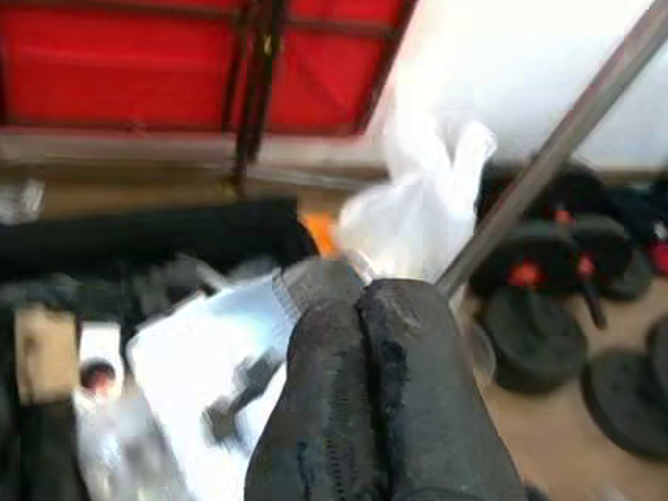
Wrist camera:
Is point 209,245 less than 100cm out from the lens? Reply YES or NO.
YES.
Work out how far point 57,322 is from the camera's viewpoint. Measure in cm. A rough figure will do.
Around 77cm.
Tell me how far into the scene point 165,445 sits, measured from the camera. Measure in cm. A rough figure will do.
Around 76cm.
Please report the distance between the lens and point 607,448. Measure in cm. A rough figure will do.
Around 113cm.
